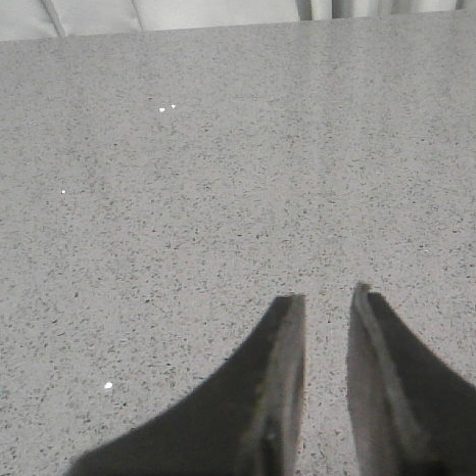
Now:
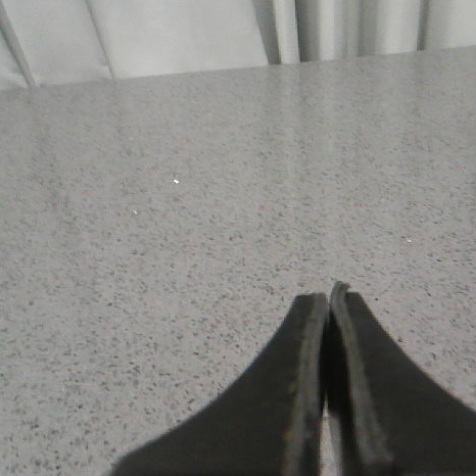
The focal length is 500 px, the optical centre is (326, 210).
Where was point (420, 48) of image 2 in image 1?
[459, 6]
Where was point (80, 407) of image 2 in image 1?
[126, 404]
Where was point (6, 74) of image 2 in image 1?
[37, 24]
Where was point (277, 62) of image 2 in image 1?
[308, 18]
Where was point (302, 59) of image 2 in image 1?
[335, 15]
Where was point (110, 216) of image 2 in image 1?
[145, 202]
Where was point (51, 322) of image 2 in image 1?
[97, 316]
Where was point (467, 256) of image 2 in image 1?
out of view
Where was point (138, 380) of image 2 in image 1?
[175, 382]
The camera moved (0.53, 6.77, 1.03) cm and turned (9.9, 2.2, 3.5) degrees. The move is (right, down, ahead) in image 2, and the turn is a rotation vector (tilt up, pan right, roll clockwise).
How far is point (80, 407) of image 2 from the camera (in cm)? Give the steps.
In image 1: (126, 404)
Lens distortion: small
Corrected for the turn = (126, 404) rotated by (-9.9, -2.2, -3.5) degrees = (100, 531)
Parallax in y = 531 - 407 = 124 px
Pixels from centre = 531 - 210 = 321 px
Depth = (focal length * move down - pixels from centre * move ahead) / parallax = (500 * 6.77 - 321 * 1.03) / 124 = (3385 - 330.63) / 124 = 3054.37 / 124 = 24.6 cm
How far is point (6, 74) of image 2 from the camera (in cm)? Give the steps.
In image 1: (37, 24)
Lens distortion: small
Corrected for the turn = (37, 24) rotated by (-9.9, -2.2, -3.5) degrees = (16, 132)
Parallax in y = 132 - 74 = 58 px
Pixels from centre = 132 - 210 = -78 px
Depth = (focal length * move down - pixels from centre * move ahead) / parallax = (500 * 6.77 - (-78) * 1.03) / 58 = (3385 - (-80.34)) / 58 = 3465.34 / 58 = 59.7 cm
